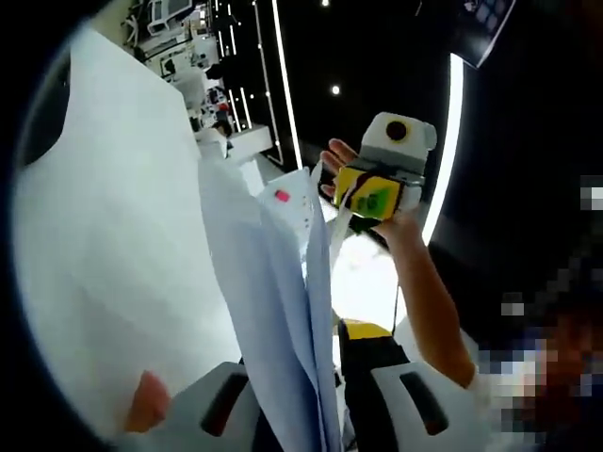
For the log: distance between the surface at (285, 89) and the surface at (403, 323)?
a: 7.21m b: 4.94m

b

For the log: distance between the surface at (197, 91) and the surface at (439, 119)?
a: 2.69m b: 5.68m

a

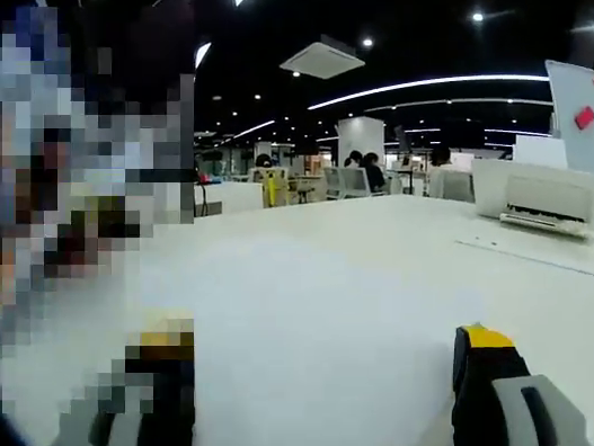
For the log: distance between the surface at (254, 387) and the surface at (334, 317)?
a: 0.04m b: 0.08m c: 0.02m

b

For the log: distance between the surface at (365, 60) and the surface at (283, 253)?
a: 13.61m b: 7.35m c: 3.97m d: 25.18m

c

